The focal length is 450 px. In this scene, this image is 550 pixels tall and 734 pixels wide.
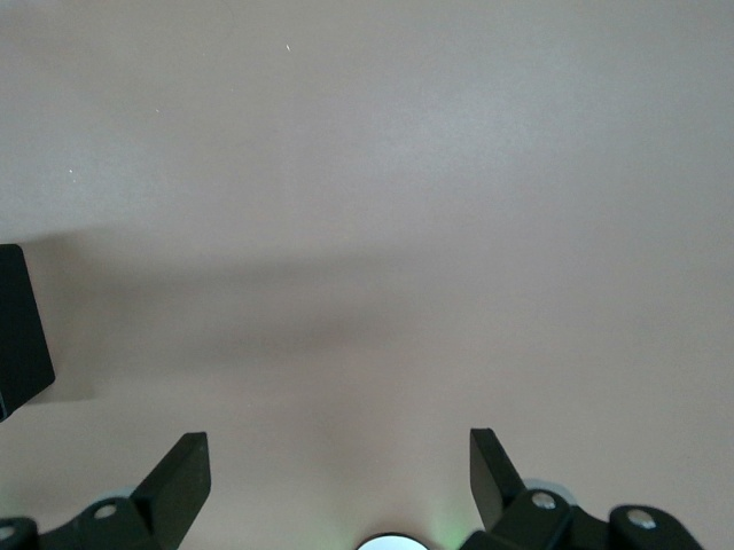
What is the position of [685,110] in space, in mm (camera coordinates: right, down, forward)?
(396, -209, 552)

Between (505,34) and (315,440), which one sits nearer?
(505,34)

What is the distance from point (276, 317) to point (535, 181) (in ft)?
1.33

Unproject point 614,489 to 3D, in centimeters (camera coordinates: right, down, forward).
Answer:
(37.0, 32.4, 66.6)

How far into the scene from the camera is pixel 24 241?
654mm

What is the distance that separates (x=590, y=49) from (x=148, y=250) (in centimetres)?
65.2

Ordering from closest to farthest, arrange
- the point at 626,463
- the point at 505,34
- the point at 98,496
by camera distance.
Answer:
the point at 505,34, the point at 626,463, the point at 98,496

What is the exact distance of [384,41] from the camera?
22.13 inches

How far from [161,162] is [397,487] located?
600 mm

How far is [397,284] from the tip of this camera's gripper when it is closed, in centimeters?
46.8

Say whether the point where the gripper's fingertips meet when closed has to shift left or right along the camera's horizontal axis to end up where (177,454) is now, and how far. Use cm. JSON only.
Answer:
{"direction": "left", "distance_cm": 4.7}

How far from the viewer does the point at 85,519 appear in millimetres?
101

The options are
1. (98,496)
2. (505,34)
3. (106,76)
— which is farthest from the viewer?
(98,496)

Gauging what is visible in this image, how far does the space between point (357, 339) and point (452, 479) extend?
26.9 centimetres

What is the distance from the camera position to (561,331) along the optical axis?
24.53 inches

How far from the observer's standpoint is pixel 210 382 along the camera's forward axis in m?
0.68

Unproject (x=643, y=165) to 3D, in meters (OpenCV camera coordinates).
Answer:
(0.355, -0.144, 0.570)

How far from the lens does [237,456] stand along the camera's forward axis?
0.70 meters

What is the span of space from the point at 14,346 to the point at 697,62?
97.1 centimetres

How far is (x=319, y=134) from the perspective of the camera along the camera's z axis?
592 millimetres

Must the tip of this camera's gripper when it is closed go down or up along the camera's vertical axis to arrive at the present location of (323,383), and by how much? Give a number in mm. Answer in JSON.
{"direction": "down", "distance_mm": 100}

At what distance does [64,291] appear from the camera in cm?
66.7

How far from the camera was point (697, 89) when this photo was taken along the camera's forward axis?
0.55 m

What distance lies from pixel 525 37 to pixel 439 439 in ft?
1.86

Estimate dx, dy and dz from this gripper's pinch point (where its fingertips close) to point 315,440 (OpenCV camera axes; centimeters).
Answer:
(-7.3, 19.5, 52.3)

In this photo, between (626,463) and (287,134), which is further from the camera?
(626,463)
